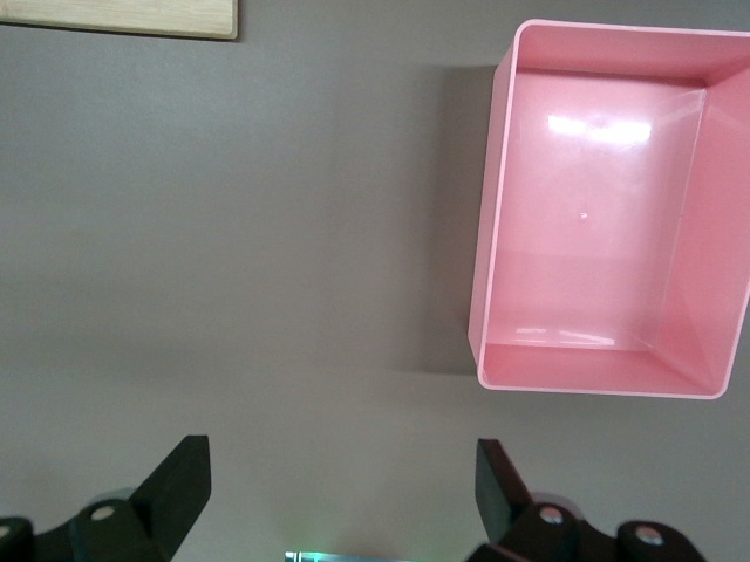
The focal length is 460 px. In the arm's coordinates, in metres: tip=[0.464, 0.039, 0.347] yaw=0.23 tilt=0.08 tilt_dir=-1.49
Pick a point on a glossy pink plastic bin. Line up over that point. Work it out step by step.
Glossy pink plastic bin: pixel (613, 268)
Where the gripper would land: (368, 276)
Error right in the image ≈ 0.276 m
Error up in the image ≈ 0.004 m
Image right, in the arm's axes = (cos(yaw), sin(yaw)) = (cos(0.23), sin(0.23)) = (0.974, 0.228)
Image up, in the arm's axes = (-sin(yaw), cos(yaw)) = (-0.228, 0.974)
Move = error right * image right + error up * image up = 0.276 * (0.974, 0.228) + 0.004 * (-0.228, 0.974) = (0.268, 0.067) m
Target = tip + move = (0.464, 0.039) + (0.268, 0.067) = (0.732, 0.106) m
Length of the move = sqrt(0.268^2 + 0.067^2) = 0.276 m
Lined up to begin with (within 0.02 m)? 0.276 >= 0.02, so no
